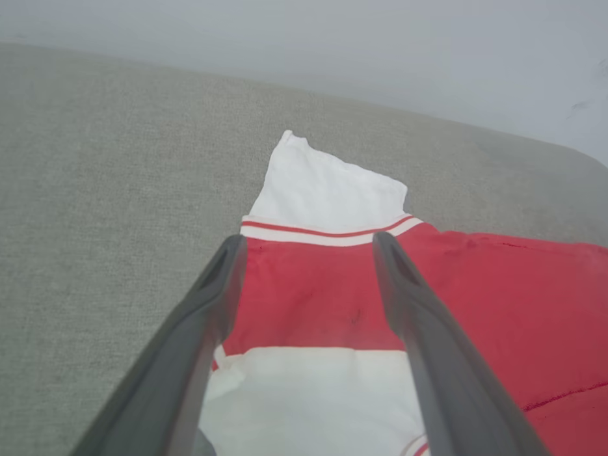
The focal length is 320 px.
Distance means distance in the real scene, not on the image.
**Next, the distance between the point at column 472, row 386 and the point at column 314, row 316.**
177mm

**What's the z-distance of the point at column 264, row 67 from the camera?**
553mm

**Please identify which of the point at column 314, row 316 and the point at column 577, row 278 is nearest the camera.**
The point at column 314, row 316

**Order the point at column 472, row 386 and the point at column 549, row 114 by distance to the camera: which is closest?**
The point at column 472, row 386

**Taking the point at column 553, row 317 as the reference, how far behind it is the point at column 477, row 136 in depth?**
170mm

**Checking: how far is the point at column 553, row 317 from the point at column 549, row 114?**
626mm

